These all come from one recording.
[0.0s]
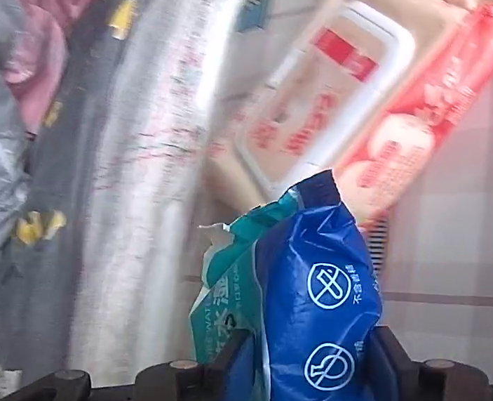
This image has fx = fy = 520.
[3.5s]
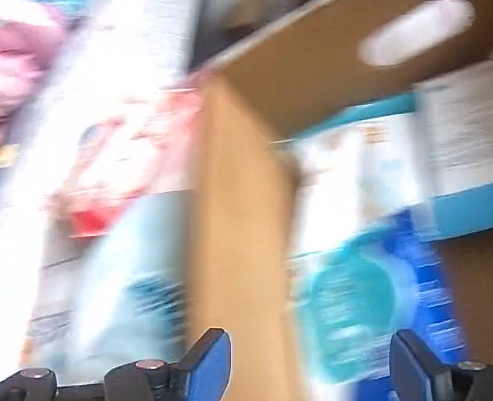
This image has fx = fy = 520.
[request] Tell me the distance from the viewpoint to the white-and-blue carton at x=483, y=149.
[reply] 29 cm
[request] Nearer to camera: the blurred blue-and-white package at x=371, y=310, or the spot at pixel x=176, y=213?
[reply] the blurred blue-and-white package at x=371, y=310
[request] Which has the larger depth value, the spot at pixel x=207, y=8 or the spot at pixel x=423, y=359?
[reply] the spot at pixel x=207, y=8
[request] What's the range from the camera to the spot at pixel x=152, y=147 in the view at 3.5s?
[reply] 57 cm
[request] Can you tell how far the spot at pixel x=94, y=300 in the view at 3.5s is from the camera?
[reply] 30 cm
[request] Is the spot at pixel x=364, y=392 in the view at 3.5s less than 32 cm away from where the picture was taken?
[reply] yep
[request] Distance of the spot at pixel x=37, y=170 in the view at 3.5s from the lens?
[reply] 72 cm
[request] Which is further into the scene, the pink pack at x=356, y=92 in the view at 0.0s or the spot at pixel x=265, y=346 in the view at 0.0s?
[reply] the pink pack at x=356, y=92 in the view at 0.0s
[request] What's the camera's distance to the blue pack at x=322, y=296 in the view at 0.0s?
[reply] 13 cm
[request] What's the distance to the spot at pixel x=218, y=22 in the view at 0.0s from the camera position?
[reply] 46 cm
